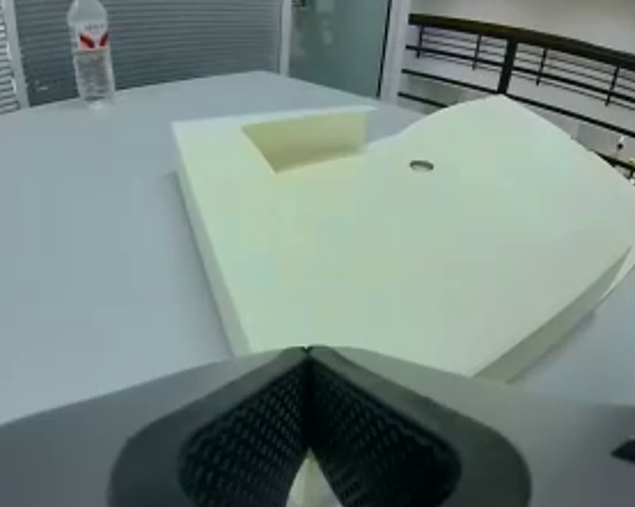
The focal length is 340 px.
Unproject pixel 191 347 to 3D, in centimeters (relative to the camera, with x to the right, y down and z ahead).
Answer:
(-6.9, 5.3, 18.6)

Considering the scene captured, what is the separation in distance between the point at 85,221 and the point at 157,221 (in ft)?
0.213

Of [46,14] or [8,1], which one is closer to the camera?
[8,1]

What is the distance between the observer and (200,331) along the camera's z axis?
0.196 m

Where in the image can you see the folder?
(429,235)

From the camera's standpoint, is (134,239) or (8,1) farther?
(8,1)

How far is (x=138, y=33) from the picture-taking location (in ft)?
3.109

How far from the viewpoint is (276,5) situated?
1.254 m

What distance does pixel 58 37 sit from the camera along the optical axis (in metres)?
0.775

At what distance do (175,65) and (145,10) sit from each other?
23.5cm

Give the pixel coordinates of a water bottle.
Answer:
[90,44]

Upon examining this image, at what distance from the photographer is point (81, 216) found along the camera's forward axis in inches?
10.52

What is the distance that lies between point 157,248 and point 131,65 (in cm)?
111.7

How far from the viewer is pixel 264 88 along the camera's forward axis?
69.1 centimetres

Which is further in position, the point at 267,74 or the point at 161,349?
the point at 267,74

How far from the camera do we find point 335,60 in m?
2.020

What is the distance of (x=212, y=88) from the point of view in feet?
2.176

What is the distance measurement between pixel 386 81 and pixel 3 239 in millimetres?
2314

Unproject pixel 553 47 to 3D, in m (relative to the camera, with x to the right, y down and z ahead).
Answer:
(1.422, -1.157, 1.581)
